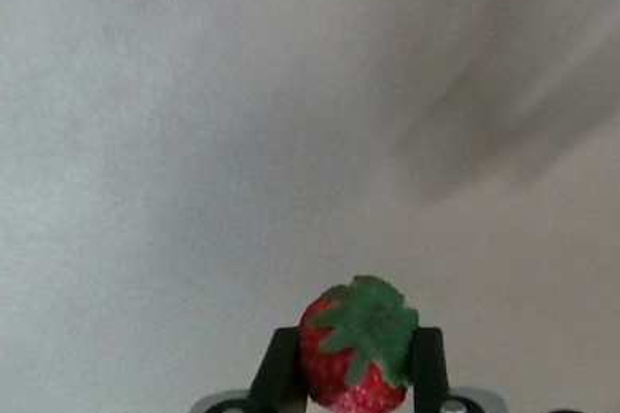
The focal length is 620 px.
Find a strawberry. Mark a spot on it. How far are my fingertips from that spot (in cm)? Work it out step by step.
Where the fingertips would meet: at (358, 357), depth ≈ 16.4 cm
Strawberry: at (357, 329), depth ≈ 14.2 cm
Forward = object depth − fingertip depth = 14.2 − 16.4 = -2.2 cm
Right of the fingertips ≈ 0.1 cm
Down from the fingertips ≈ -1.5 cm
Distance = √(forward² + right² + down²) = √((-2.2)² + 0.1² + (-1.5)²) = 2.7 cm
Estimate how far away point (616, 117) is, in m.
0.201
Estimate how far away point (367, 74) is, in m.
0.194
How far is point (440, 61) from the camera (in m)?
0.191
